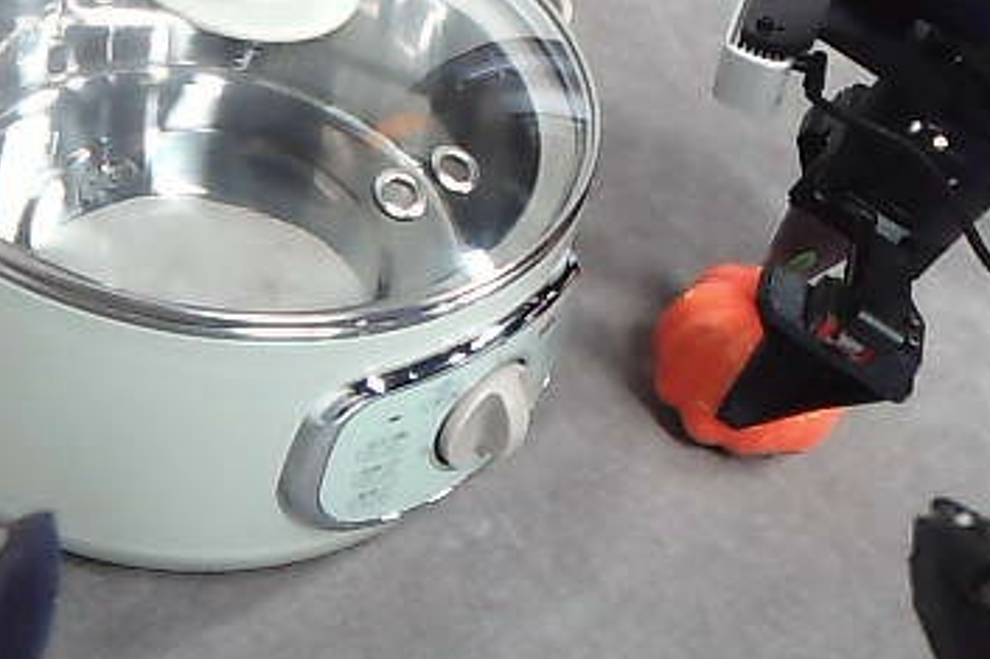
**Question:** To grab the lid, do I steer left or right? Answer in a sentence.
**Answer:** From the hand's current position, the lid is to the left.

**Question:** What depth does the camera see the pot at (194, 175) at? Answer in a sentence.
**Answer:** The range from the camera to the pot is 523 mm.

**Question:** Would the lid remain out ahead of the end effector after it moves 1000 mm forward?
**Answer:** Nope

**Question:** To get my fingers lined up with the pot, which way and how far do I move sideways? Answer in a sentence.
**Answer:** Seen from the wrist camera, the pot is offset from the fingertips by 122 mm left.

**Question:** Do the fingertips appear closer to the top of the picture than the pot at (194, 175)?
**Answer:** Nope.

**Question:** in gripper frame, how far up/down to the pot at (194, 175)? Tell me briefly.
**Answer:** Shift 67 mm down.

